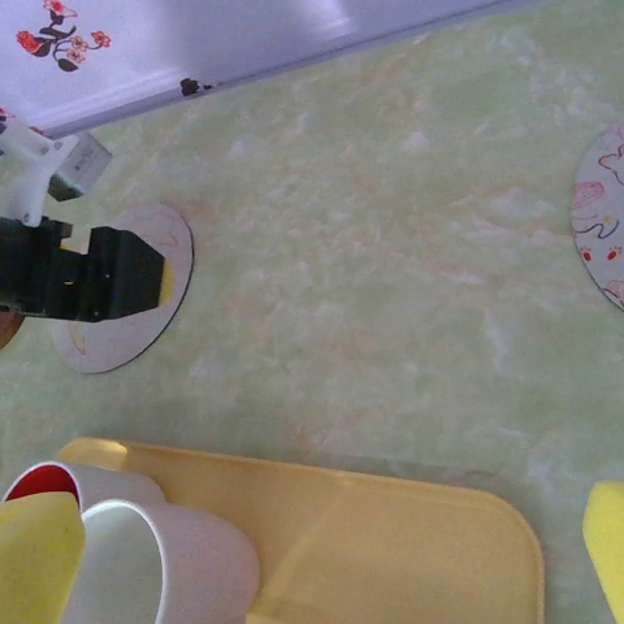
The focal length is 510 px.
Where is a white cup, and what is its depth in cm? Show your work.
Position in the image: (92, 484)
Opposite edges: (17, 479), (164, 499)
Size in pixels = sqrt((164 - 17)^2 + (499 - 479)^2) = 148 px
True size: about 9.6 cm
Depth = focal length * true size / size in pixels = 510 * 9.6 / 148 = 33.1 cm
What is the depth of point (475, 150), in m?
0.37
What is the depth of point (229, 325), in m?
0.41
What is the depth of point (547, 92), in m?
0.36
